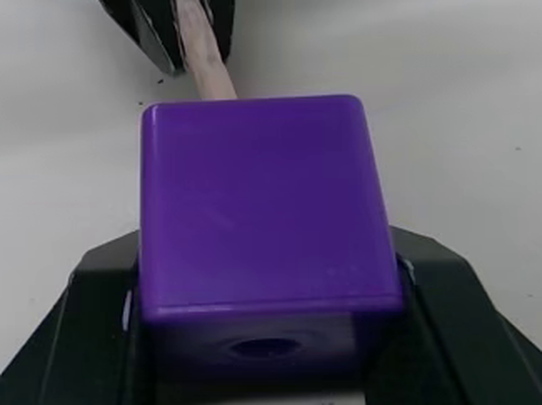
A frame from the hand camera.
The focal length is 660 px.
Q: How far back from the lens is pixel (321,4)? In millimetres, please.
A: 138 mm
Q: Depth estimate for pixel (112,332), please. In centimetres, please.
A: 6.4 cm
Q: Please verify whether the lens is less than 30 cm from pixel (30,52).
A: yep
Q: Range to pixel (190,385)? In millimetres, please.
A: 84 mm
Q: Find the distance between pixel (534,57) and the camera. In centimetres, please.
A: 13.1 cm
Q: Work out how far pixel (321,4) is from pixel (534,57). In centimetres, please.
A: 4.3 cm
